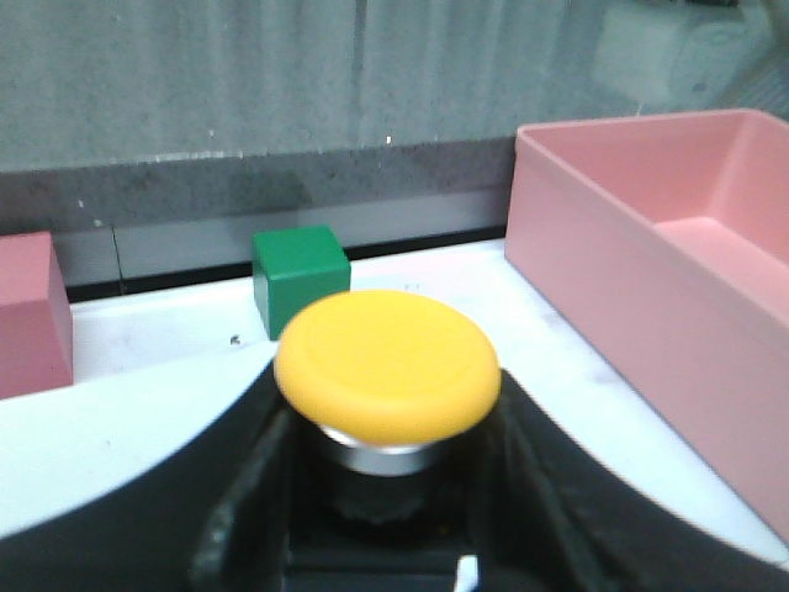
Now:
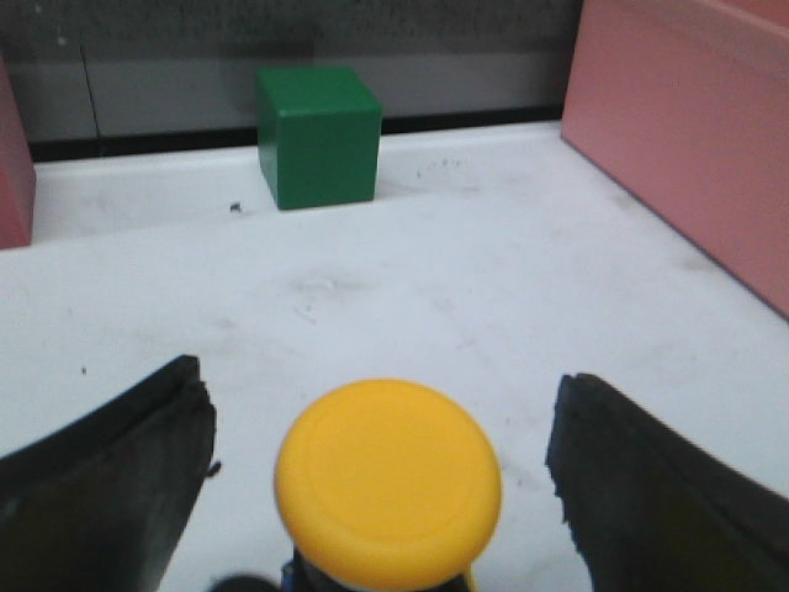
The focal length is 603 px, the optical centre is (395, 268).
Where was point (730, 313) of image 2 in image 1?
[627, 425]
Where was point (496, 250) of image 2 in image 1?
hidden
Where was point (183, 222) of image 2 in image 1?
[192, 357]
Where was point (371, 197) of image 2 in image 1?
hidden
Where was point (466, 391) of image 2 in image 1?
hidden
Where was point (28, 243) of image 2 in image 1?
[72, 382]
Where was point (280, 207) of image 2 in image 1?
[271, 338]
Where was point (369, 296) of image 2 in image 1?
hidden
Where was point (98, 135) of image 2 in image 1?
[120, 278]
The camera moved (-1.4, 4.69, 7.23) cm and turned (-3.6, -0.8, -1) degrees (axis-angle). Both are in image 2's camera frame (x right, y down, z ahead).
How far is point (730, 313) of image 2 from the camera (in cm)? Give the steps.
In image 1: (627, 425)
Lens distortion: small
Corrected for the turn = (627, 425) rotated by (3.6, 0.8, 1) degrees = (631, 390)
Disparity in x = 631 - 730 = -99 px
Pixels from centre = 631 - 395 = 236 px
Depth = (focal length × move right - pixels from centre × move ahead) / disparity = (603 × (-1.4) - 236 × 7.23) / (-99) = (-844.2 - 1706.28) / (-99) = -2550.48 / (-99) = 25.8 cm
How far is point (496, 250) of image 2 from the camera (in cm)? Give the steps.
In image 1: hidden, so can't triangulate
Depth by eye ≈ 28.3 cm
